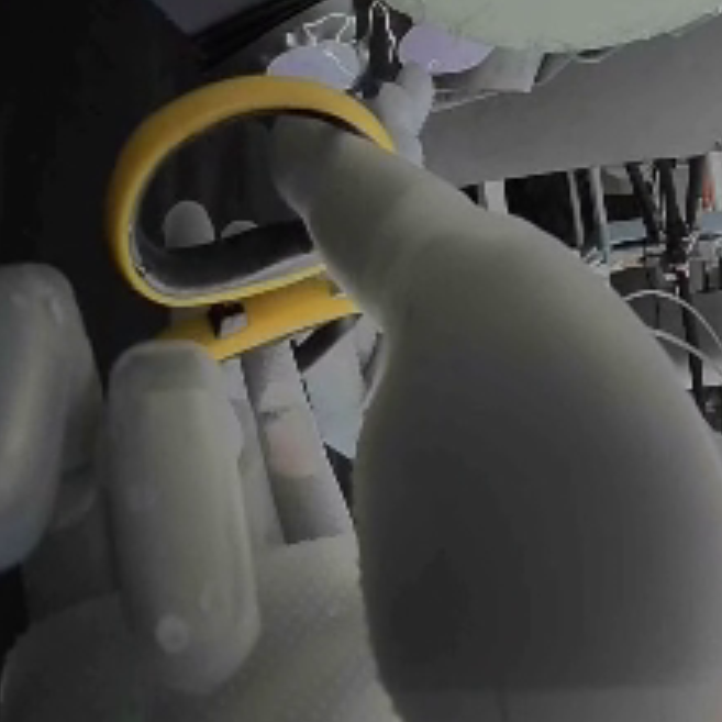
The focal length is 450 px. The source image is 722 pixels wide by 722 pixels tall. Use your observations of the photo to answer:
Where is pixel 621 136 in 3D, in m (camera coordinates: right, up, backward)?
(0.327, 0.221, -0.475)

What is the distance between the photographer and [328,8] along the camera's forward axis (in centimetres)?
27.6

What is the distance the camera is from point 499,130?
463 millimetres

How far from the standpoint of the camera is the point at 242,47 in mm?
298

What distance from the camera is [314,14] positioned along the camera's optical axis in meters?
0.280

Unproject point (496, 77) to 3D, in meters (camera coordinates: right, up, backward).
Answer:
(0.121, 0.202, -0.356)

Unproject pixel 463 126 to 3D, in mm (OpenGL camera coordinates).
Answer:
(111, 204, -453)

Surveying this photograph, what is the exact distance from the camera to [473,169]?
0.555 metres

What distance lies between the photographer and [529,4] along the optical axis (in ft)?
0.251

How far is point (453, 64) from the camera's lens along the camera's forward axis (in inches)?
13.49

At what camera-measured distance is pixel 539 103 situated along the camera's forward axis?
1.346 feet

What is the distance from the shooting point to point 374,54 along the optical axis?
33.5 cm
